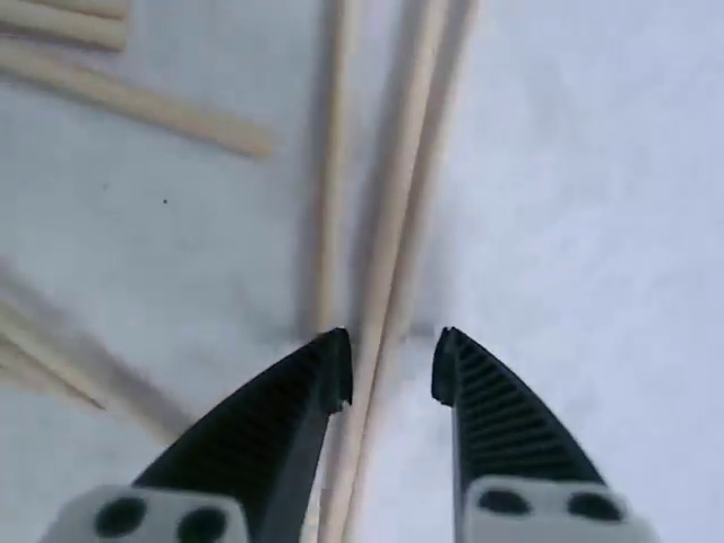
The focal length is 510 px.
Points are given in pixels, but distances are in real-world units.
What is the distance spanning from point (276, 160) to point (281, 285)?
0.103 feet

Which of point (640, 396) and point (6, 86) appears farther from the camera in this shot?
point (640, 396)

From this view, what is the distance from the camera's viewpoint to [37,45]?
0.11 meters

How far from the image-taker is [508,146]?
0.421ft

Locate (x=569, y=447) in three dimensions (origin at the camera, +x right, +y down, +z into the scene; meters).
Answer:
(0.034, 0.030, 0.088)

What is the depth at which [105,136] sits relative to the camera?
117mm

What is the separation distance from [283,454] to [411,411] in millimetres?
63

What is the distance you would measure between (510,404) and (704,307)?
84 mm

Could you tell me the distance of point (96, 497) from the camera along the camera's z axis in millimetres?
76

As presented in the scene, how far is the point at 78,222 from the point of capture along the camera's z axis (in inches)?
4.77

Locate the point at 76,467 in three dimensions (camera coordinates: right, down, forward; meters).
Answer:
(-0.080, 0.053, 0.137)

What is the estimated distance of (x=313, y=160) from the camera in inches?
4.85

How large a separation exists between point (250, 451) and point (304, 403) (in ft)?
0.05

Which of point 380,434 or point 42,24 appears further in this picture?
point 380,434

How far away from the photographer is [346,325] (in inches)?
5.35

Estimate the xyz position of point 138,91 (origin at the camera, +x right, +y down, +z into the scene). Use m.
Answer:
(-0.053, -0.040, 0.114)

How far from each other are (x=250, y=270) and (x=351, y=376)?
0.126 feet

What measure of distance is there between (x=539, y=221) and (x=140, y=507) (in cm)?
10.9

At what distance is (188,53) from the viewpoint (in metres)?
0.11

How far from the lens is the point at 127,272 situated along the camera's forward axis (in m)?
0.13
